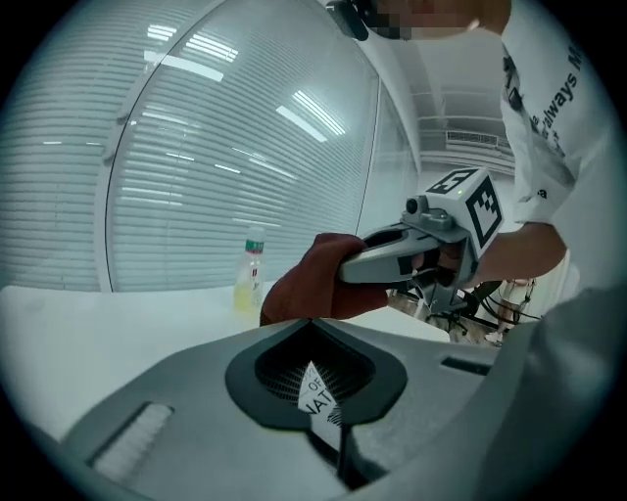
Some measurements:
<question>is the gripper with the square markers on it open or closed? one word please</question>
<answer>closed</answer>
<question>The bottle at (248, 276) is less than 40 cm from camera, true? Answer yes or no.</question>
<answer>Yes</answer>
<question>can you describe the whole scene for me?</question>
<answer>it's a fisheye view of a white table by big glass panes with closed blinds, with a bottle of yellowish liquid on the table. a person in a white printed top holds a gripper with black and white square markers on it, and there's dark red fabric at its tip. the grey body of the device carrying the camera fills the bottom of the view, and there are cables in the background on the right.</answer>
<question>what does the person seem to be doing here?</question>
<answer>they seem to be using a hand-held gripper to handle a dark red piece of fabric over a white table.</answer>
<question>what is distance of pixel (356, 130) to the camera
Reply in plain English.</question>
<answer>The distance between the lens and pixel (356, 130) is 70.7 cm.</answer>
